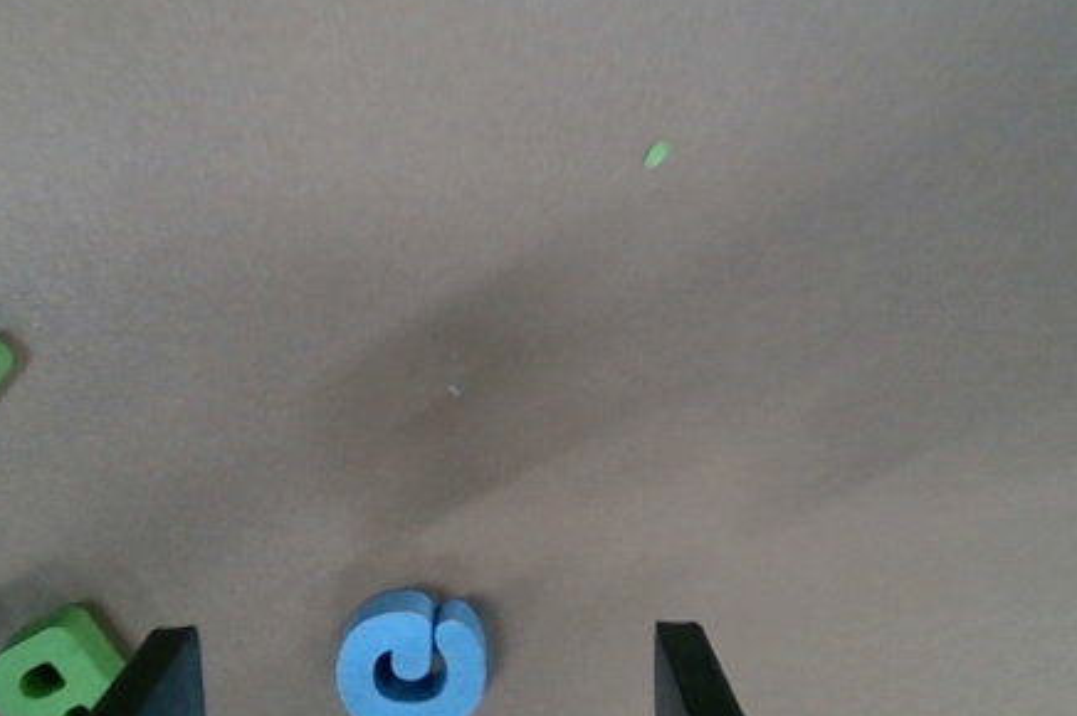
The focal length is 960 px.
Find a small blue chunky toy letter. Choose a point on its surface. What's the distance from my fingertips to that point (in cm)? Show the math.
Where the fingertips would meet: at (427, 655), depth: about 16.4 cm
Small blue chunky toy letter: at (416, 660), depth: about 19.6 cm
Ahead = object depth - fingertip depth = 19.6 - 16.4 = 3.2 cm
Right of the fingertips: about -0.4 cm
Down from the fingertips: about 1.3 cm
Distance = sqrt(ahead^2 + right^2 + down^2) = sqrt(3.2^2 + (-0.4)^2 + 1.3^2) = 3.5 cm
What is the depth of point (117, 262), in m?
0.184
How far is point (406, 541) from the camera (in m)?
0.199
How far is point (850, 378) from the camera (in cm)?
19.1
